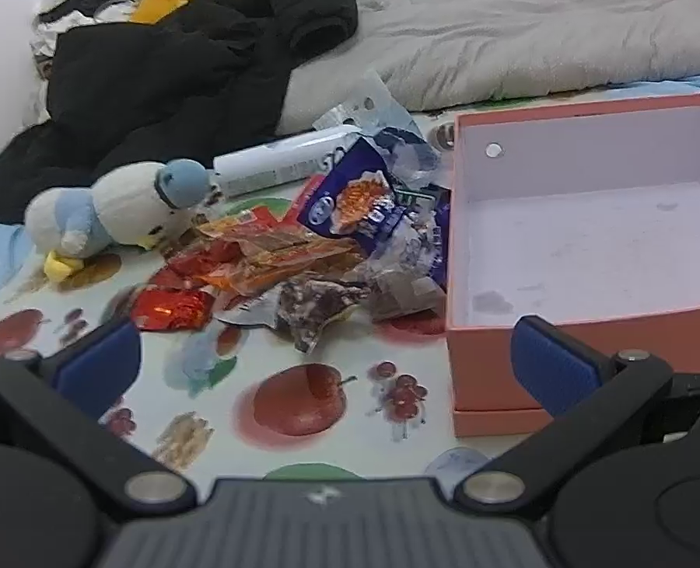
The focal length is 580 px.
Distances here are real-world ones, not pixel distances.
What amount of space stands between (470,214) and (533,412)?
1.027 feet

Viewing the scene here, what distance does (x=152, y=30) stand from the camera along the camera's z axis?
0.857 m

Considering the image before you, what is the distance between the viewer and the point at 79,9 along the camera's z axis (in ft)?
6.039

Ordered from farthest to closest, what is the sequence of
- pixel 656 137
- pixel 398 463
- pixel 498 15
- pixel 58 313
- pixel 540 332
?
1. pixel 498 15
2. pixel 58 313
3. pixel 656 137
4. pixel 398 463
5. pixel 540 332

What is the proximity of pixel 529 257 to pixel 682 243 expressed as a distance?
0.555 feet

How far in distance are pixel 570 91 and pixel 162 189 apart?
63.1 centimetres

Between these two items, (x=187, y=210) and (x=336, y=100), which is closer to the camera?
(x=187, y=210)

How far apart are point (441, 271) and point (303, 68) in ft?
1.680

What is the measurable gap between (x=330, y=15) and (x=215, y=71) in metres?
0.213

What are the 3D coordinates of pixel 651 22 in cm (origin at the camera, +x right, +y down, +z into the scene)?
(54.0, -43.6, 83.8)

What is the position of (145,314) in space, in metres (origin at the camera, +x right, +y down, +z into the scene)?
(-0.227, 0.039, 0.618)

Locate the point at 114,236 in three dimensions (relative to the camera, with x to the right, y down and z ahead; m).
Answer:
(-0.300, -0.054, 0.694)

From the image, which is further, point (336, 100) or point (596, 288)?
point (336, 100)

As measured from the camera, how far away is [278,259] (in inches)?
22.92

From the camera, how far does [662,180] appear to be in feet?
1.988

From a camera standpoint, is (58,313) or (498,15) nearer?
(58,313)

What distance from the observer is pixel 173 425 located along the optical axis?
1.604ft

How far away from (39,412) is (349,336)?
0.481m

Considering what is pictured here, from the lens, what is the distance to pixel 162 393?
524 mm

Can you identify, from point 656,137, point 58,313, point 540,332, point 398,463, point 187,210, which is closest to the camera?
point 540,332

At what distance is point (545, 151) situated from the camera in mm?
615

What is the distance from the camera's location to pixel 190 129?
0.847 m

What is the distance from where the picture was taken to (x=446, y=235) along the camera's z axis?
1.879 feet
